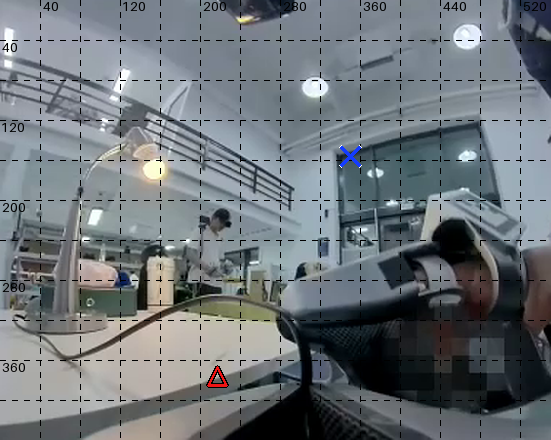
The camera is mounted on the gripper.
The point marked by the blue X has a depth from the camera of 5.37 m.
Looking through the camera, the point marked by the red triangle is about 0.14 m away.
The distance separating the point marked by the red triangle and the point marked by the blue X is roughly 5.82 m.
